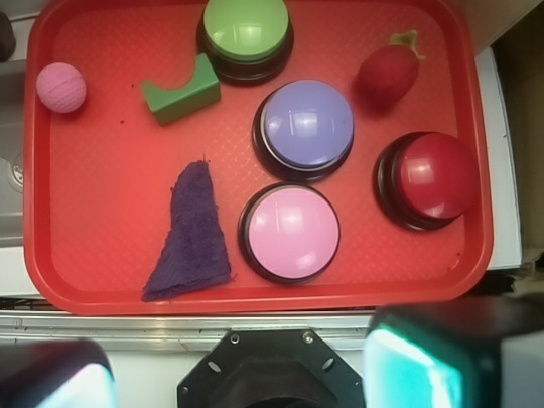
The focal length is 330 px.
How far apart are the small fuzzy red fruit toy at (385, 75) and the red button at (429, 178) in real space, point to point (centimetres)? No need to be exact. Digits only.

9

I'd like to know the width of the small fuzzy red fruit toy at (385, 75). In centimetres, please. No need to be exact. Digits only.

6

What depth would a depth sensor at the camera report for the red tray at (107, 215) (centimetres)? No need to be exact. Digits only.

30

